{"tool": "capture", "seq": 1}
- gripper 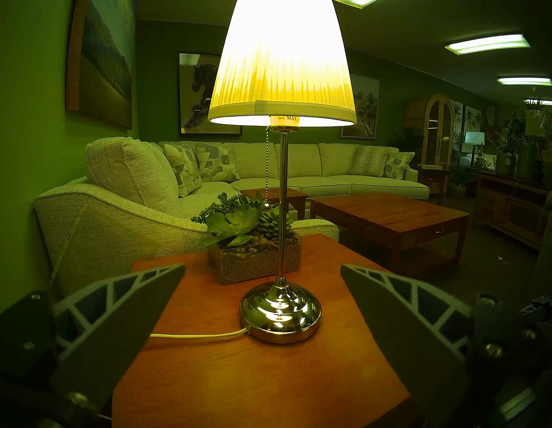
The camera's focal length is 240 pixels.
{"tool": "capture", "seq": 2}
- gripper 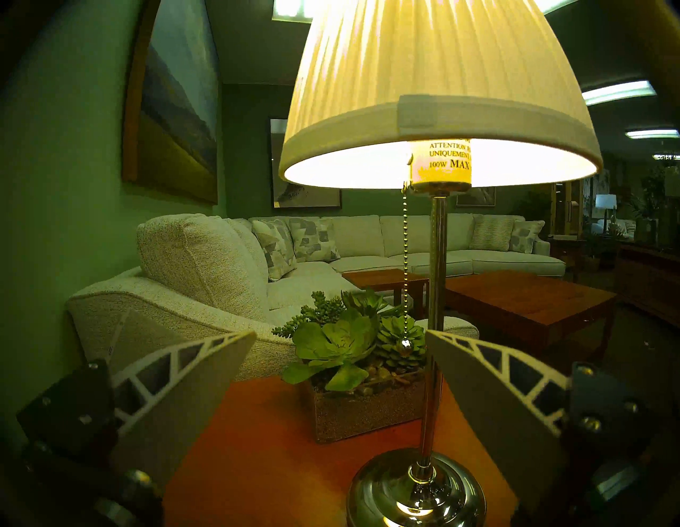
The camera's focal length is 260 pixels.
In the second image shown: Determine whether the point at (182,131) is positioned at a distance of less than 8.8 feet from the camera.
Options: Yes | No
Yes
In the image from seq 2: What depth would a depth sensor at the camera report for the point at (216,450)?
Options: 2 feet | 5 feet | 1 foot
1 foot
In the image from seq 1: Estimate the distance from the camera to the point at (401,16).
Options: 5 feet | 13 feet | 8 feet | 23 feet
8 feet
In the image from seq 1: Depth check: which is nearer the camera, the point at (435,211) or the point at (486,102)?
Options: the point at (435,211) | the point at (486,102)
the point at (435,211)
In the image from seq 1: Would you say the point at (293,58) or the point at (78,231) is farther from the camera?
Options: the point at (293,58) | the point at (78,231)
the point at (78,231)
